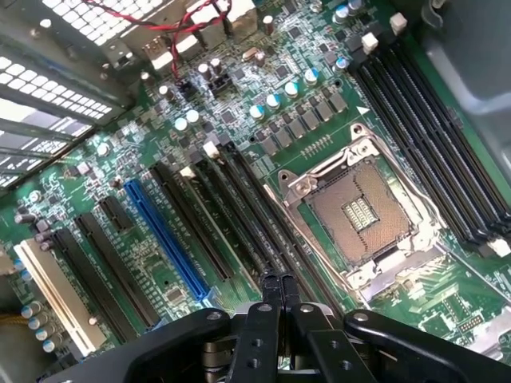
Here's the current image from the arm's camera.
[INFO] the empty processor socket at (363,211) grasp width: 48 mm
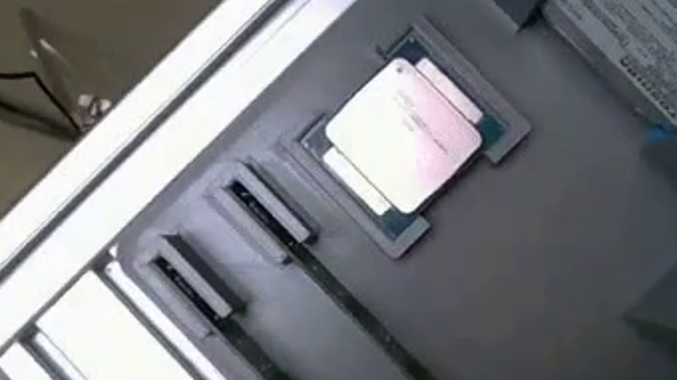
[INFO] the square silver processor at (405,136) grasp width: 42 mm
